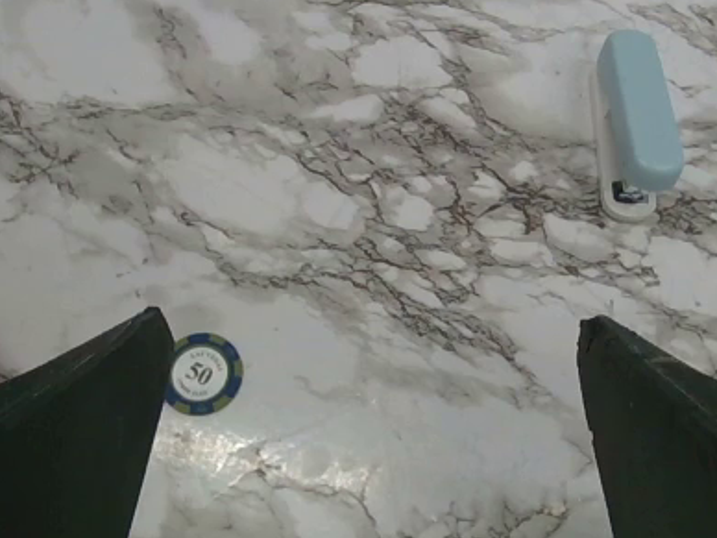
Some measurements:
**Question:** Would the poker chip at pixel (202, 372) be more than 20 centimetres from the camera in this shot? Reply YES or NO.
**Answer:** YES

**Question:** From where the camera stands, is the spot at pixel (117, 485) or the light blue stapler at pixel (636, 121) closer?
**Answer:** the spot at pixel (117, 485)

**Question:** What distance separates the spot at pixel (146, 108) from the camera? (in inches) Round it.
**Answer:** 16 inches

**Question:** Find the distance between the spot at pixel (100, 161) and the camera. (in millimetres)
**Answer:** 397 millimetres

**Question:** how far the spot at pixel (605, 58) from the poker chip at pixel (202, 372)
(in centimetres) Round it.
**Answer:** 28 centimetres

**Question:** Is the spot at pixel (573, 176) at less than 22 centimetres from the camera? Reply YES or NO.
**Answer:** NO

